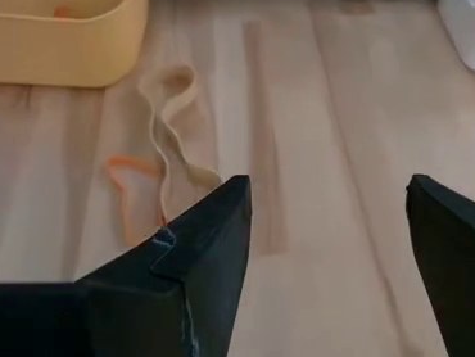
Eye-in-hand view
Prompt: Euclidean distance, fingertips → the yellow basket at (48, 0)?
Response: Approximately 0.393 m.

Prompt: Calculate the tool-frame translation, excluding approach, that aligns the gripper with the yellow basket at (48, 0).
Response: Left 0.244 m, then up 0.031 m.

